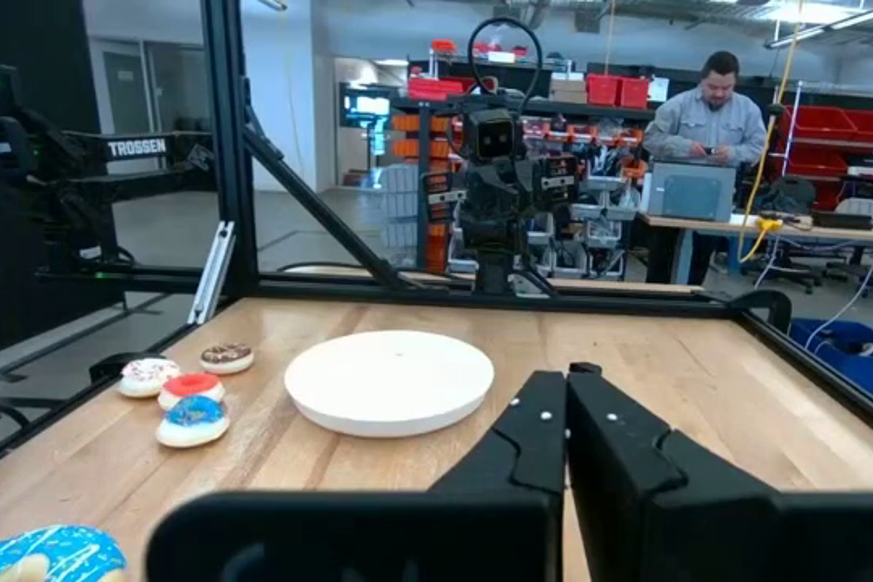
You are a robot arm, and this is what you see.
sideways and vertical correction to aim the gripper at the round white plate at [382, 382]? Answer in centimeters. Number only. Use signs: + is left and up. 13.4, -19.8
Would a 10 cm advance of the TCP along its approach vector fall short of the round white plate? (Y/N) Y
